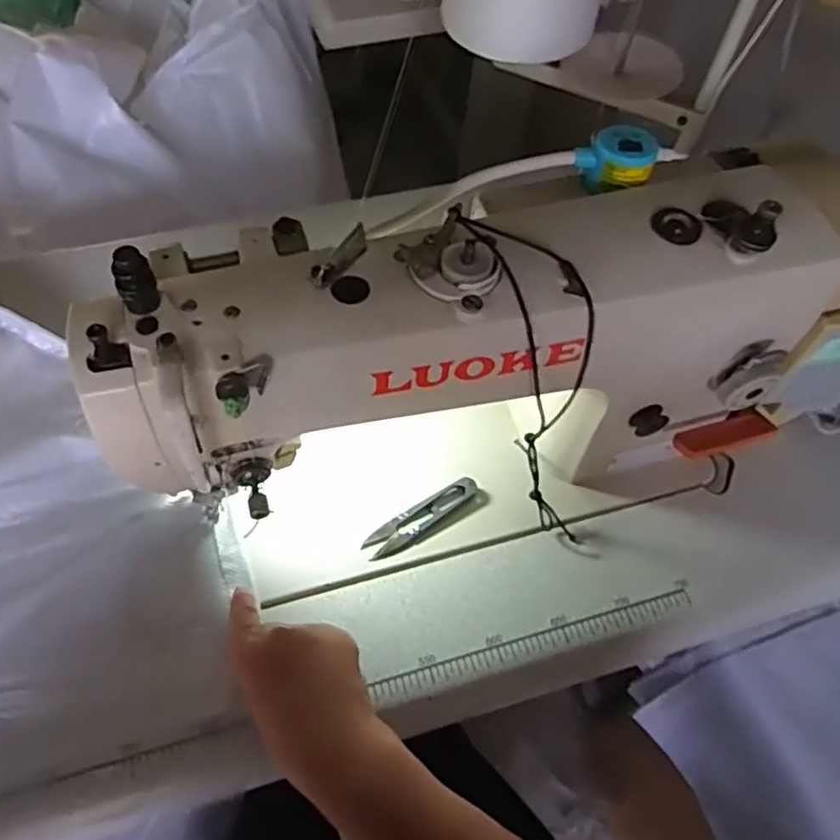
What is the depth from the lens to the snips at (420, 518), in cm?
52.6
